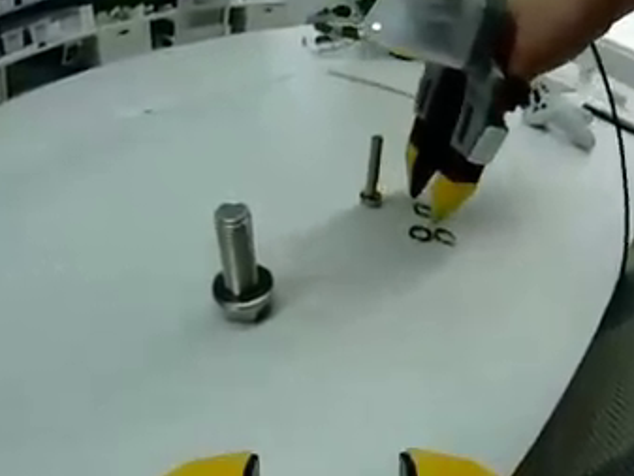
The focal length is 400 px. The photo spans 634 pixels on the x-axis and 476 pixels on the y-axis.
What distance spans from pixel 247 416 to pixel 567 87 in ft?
3.65

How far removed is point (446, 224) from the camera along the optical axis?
1.014 ft

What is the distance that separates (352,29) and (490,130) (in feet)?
2.21

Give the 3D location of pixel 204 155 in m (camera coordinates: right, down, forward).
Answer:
(-0.118, -0.088, 0.402)

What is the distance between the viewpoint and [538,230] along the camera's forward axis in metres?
0.31

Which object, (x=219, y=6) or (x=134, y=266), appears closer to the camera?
(x=134, y=266)

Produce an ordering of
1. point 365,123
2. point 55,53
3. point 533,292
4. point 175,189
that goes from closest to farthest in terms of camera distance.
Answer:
point 533,292, point 175,189, point 365,123, point 55,53

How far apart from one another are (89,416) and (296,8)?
158.13 inches

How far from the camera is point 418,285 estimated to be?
0.25 metres

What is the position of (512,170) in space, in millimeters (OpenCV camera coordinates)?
(217, -80, 402)

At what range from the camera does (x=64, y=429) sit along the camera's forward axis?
16.0 cm

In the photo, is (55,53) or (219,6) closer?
(219,6)

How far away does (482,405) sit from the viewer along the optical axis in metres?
0.18

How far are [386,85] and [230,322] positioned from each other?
20.76 inches

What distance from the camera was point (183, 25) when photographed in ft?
8.82

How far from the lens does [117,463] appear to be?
151mm

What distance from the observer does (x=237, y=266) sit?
0.680 ft

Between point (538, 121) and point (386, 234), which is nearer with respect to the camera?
point (386, 234)

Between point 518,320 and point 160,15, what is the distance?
320.2 centimetres

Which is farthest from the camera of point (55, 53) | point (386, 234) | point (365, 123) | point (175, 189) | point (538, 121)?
point (55, 53)

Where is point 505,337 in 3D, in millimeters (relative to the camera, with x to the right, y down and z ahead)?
(115, 59, 218)

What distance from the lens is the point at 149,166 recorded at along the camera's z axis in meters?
0.38

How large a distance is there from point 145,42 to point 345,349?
3.02m
